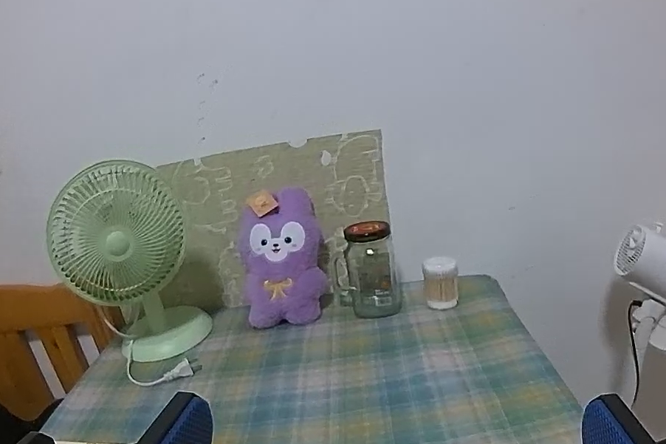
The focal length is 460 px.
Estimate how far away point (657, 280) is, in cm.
66.4
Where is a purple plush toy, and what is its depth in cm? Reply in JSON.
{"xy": [282, 241], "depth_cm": 69.3}
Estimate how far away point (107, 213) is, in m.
0.524
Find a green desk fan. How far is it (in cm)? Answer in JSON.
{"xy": [114, 224], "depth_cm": 52.9}
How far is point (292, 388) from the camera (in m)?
0.548
